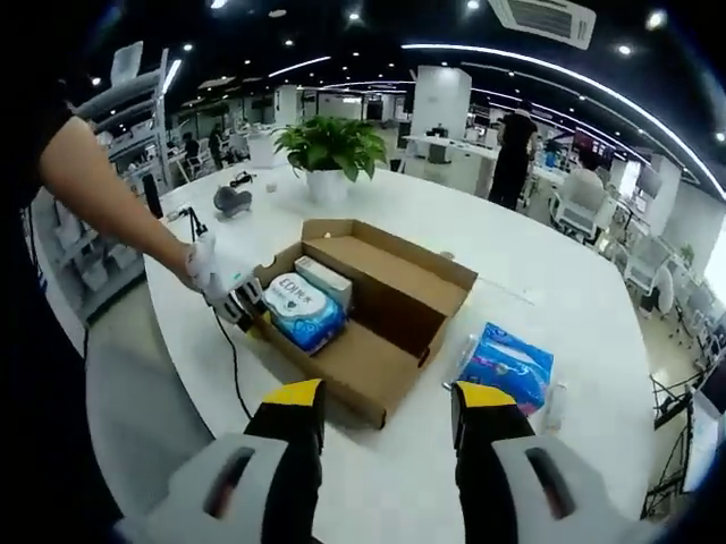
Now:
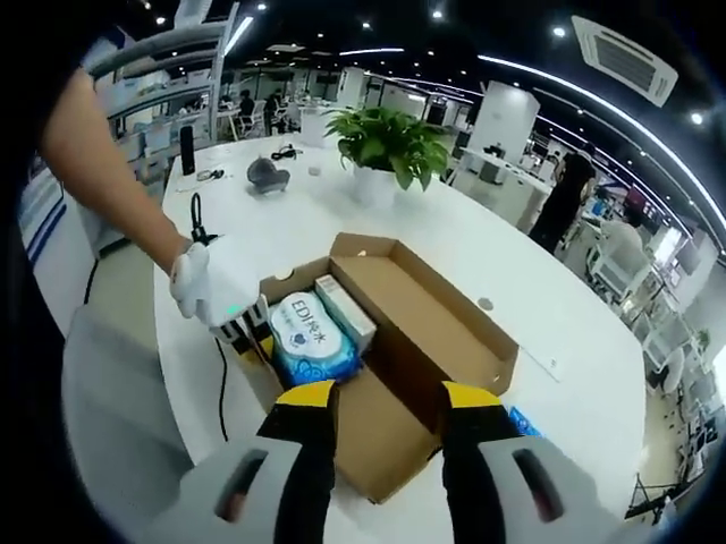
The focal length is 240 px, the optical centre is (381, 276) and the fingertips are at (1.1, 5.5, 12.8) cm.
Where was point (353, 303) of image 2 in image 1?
[328, 270]
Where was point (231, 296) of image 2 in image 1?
[236, 267]
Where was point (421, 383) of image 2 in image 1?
[404, 322]
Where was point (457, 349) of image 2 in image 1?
[426, 288]
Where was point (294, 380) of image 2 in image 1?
[294, 336]
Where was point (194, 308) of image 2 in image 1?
[208, 280]
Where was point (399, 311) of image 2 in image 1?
[367, 266]
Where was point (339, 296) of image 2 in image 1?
[316, 268]
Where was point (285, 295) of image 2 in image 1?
[272, 278]
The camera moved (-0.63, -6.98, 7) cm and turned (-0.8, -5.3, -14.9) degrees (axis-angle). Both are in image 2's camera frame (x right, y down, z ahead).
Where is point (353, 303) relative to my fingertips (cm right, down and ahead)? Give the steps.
Match in image 1: (328, 270)
Lens distortion: small
Corrected for the turn = (328, 270) rotated by (0.8, 5.3, 14.9) degrees = (354, 256)
Disparity in y = 256 - 303 = -47 px
Pixels from centre = 256 - 276 = -20 px
Depth = (focal length * move down - pixels from centre * move ahead) / disparity = (240 * (-6.98) - (-20) * 7) / (-47) = (-1675.2 - (-140)) / (-47) = -1535.2 / (-47) = 32.7 cm
Right of the camera = (x - centre x) * depth / focal length = (353 - 381) * 32.7 / 240 = -3.8 cm
Down from the camera = (y - centre y) * depth / focal length = (303 - 276) * 32.7 / 240 = 3.7 cm
Offset = (right, down, depth) - fingertips = (-3.8, 3.7, 32.7) - (1.1, 5.5, 12.8) = (-4.9, -1.8, 19.9) cm
Between the fingers? no
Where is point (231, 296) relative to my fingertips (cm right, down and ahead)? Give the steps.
Match in image 1: (236, 267)
Lens distortion: too large to triangulate
Depth by eye ≈ 17.1 cm
Right of the camera ≈ -12.5 cm
Down from the camera ≈ 1.6 cm
Offset = (right, down, depth) - fingertips = (-12.5, 1.6, 17.1) - (1.1, 5.5, 12.8) = (-13.6, -3.9, 4.3) cm
Between the fingers? no
